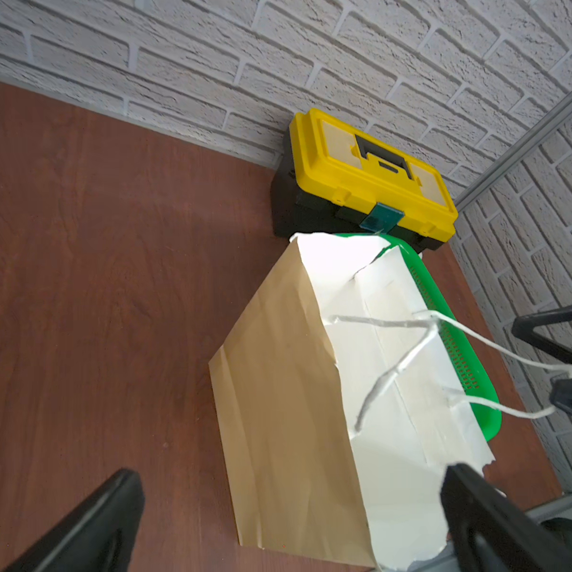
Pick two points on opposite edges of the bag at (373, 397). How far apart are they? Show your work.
True size ≈ 27.2 cm
Endpoints: (219, 424), (459, 383)
Size in the image = √((459 − 219)² + (424 − 383)²) = 243 px
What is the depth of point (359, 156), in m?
0.555
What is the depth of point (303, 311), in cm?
24.9
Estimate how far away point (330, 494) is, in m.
0.218
